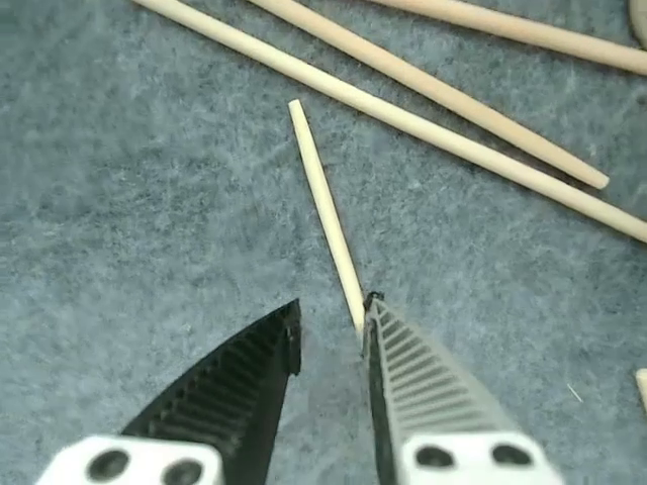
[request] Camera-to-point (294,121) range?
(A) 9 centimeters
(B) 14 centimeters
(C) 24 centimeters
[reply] B
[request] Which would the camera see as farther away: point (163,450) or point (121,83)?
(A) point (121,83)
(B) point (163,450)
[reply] A
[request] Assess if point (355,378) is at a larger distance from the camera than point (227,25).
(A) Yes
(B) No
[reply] A
